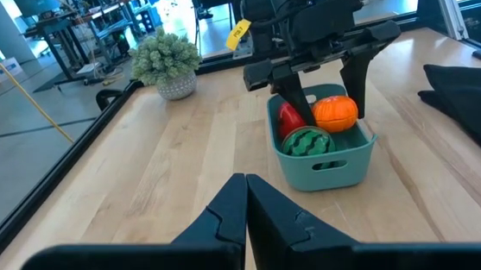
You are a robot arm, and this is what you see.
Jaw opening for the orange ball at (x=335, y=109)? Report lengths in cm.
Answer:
4.6 cm
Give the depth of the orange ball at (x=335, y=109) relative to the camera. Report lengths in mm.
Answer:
319 mm
